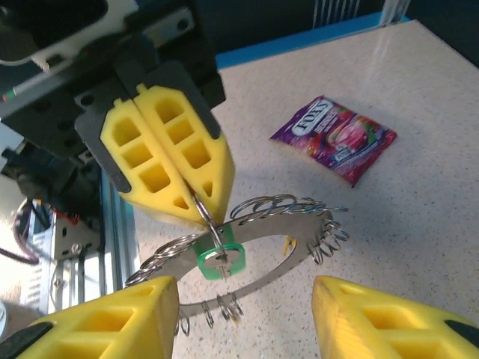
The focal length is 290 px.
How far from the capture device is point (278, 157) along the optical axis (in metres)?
0.498

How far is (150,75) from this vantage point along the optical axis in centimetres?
12.6

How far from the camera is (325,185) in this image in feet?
1.508

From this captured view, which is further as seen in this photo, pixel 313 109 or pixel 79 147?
pixel 313 109

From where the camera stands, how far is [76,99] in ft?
0.426

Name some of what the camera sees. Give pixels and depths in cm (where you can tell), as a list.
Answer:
- shiny purple packet [333, 138]: 47.4 cm
- keyring [288, 226]
- thin wire split ring [213, 224]

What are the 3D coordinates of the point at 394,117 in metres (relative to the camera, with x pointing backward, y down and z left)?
(-0.526, -0.117, -0.277)

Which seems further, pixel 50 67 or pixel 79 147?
pixel 79 147

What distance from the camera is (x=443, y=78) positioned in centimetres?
57.1

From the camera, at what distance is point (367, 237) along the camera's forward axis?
408mm

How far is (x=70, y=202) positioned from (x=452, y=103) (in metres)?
0.670

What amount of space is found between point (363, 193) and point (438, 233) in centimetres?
11.2

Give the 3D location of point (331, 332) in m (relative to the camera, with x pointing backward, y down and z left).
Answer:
(-0.075, 0.039, -0.023)

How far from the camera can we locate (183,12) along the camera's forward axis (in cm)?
14.0

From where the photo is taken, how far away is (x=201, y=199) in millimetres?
123

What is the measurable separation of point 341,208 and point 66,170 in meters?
0.387

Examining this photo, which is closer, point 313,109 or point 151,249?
point 151,249

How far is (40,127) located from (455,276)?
0.460m
